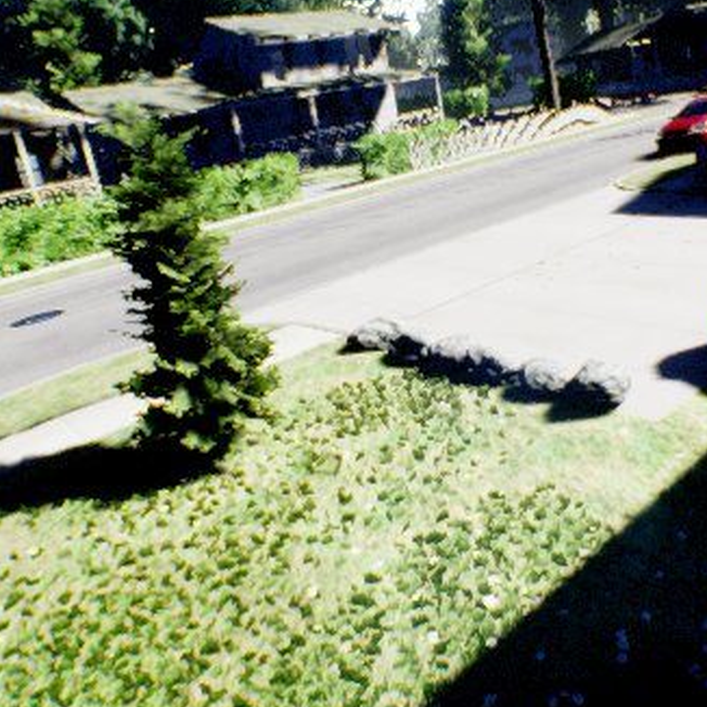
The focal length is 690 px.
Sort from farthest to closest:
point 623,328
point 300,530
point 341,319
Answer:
1. point 341,319
2. point 623,328
3. point 300,530

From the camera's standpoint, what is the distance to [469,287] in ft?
39.2

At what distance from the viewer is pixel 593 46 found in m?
65.9

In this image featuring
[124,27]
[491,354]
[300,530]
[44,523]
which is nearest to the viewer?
[300,530]

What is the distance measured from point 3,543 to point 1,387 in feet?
17.8

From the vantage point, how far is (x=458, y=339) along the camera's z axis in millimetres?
8646

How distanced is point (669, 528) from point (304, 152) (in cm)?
3846

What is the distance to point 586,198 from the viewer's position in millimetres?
17271

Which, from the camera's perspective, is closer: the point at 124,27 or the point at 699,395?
the point at 699,395

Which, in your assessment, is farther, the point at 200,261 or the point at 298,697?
the point at 200,261

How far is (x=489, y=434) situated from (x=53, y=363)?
28.5 feet

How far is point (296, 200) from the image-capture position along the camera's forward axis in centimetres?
2754

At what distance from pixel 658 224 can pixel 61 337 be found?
1209 cm

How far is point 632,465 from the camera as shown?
596 cm

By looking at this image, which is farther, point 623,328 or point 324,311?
point 324,311

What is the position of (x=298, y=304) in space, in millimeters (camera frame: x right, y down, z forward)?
(-941, -946, 12996)

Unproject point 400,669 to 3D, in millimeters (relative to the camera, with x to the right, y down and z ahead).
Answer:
(329, 1951, 4593)

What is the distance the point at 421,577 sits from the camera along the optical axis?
17.4ft

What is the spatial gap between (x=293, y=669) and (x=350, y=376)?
4.86 metres

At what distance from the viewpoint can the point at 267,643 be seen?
16.8 ft

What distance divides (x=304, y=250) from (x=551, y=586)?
45.9 feet

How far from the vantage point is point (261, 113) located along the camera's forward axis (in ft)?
145

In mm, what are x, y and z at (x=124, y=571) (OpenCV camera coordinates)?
(-1846, 1774, 6362)
